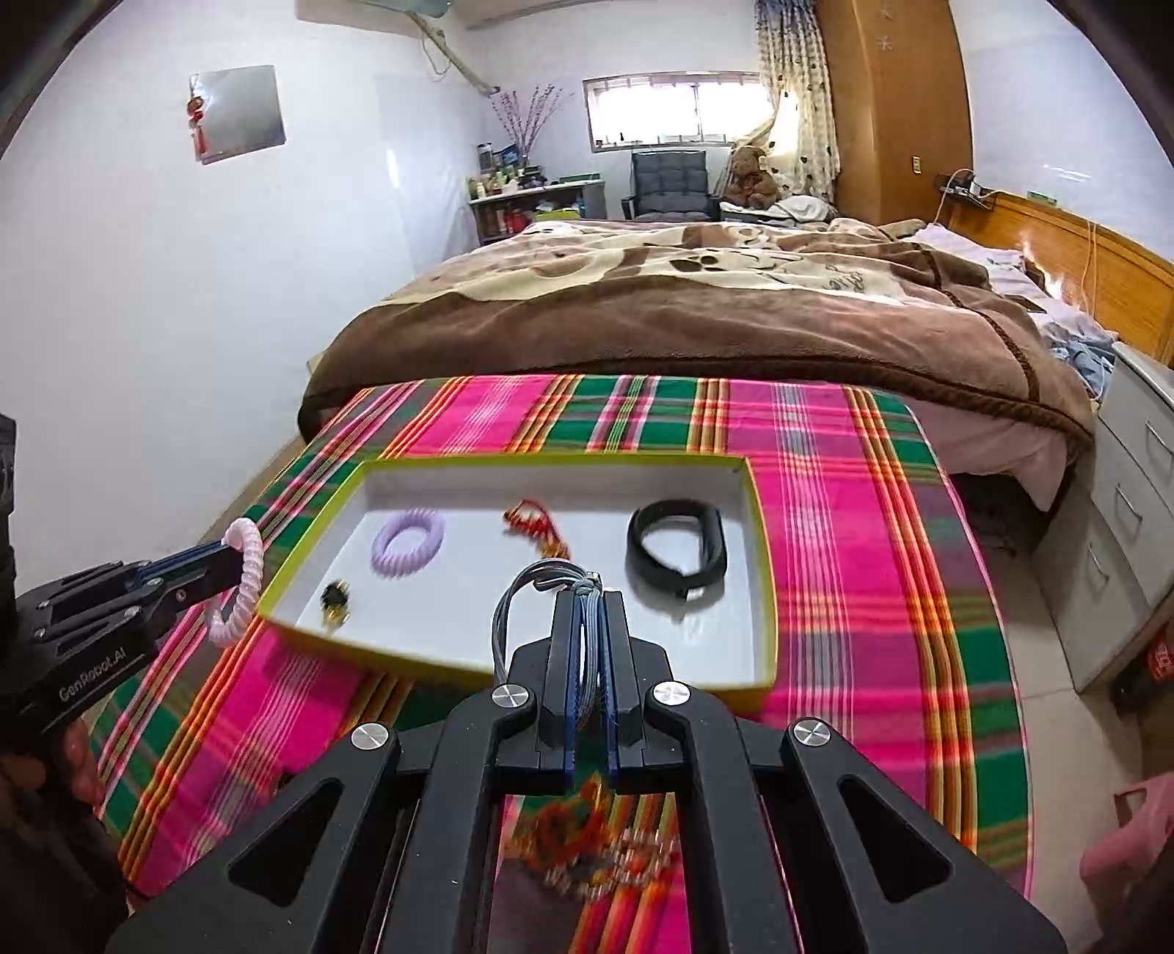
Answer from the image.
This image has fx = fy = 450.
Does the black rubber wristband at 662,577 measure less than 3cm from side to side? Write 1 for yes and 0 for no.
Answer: 0
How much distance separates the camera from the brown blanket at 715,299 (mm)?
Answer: 754mm.
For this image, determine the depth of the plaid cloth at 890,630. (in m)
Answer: 0.189m.
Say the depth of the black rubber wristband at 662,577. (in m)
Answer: 0.226m.
